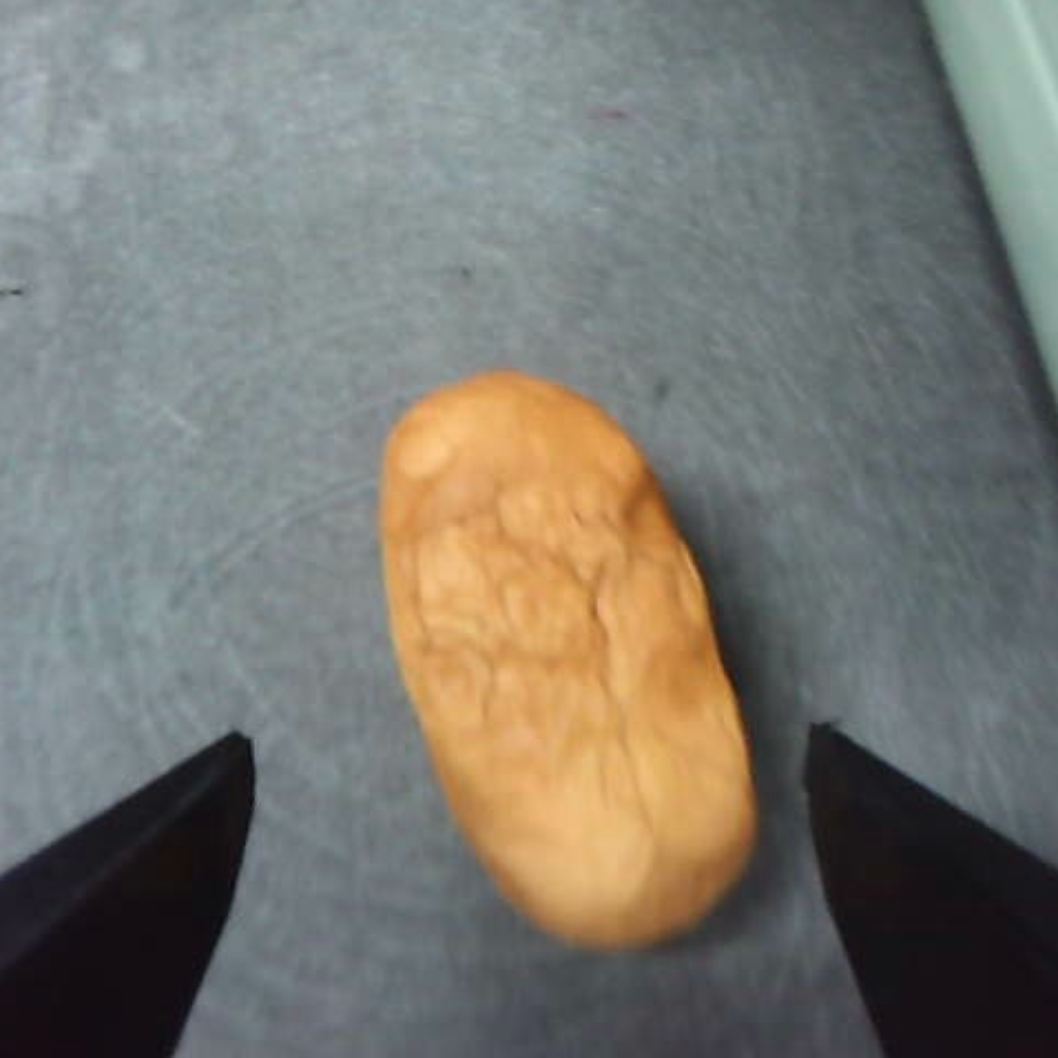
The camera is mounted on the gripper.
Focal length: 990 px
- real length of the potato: 93 mm
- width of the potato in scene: 49 mm
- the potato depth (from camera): 151 mm
